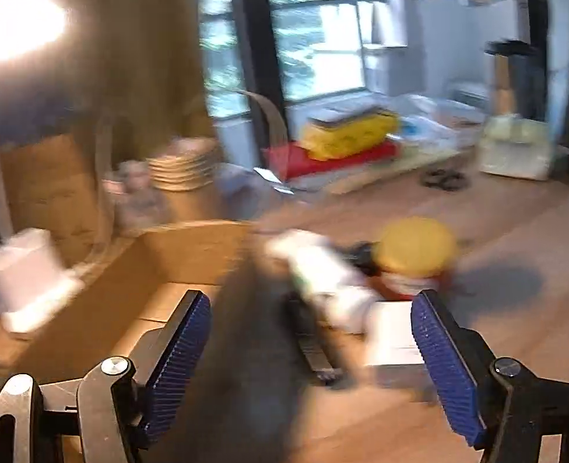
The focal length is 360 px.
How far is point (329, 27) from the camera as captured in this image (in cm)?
211.9

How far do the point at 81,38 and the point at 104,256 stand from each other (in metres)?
0.29

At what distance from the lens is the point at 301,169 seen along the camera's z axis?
0.47 meters

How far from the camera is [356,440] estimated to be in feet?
0.61

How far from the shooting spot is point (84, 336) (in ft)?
0.83

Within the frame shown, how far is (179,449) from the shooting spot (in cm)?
19.7

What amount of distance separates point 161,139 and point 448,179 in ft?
1.34

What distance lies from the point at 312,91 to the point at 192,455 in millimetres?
2470

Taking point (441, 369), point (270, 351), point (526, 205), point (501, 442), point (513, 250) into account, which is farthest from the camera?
point (526, 205)

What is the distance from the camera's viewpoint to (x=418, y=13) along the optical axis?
186.4 cm

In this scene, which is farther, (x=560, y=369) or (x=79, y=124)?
(x=79, y=124)

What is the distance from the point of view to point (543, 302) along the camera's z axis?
0.23 metres

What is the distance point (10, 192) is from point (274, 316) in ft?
1.14

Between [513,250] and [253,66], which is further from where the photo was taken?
[253,66]

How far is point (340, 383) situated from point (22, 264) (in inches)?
13.56

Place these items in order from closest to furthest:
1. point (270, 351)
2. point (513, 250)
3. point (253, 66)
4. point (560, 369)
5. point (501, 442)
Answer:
point (501, 442)
point (560, 369)
point (270, 351)
point (513, 250)
point (253, 66)

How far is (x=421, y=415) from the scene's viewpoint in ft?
0.62

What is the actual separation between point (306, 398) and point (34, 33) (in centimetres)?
34.6

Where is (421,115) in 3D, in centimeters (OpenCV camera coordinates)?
(23.1, -19.3, 55.2)

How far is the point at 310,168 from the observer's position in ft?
1.55

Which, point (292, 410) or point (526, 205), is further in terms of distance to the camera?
point (526, 205)

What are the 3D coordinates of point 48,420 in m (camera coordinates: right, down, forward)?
(-0.058, 0.047, 0.065)

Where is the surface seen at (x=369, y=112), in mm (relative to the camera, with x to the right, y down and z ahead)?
(116, -160, 461)
